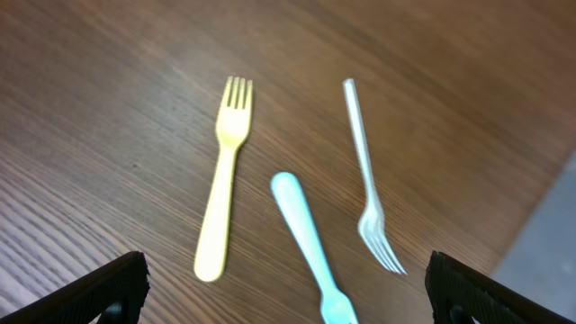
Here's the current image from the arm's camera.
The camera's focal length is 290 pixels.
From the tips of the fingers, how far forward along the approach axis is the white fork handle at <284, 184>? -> 13.6 cm
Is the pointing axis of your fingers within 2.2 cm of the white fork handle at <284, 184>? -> no
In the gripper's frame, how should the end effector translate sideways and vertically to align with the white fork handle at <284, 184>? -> left: 0.3 cm, down: 4.9 cm
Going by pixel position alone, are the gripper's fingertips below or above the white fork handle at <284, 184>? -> below
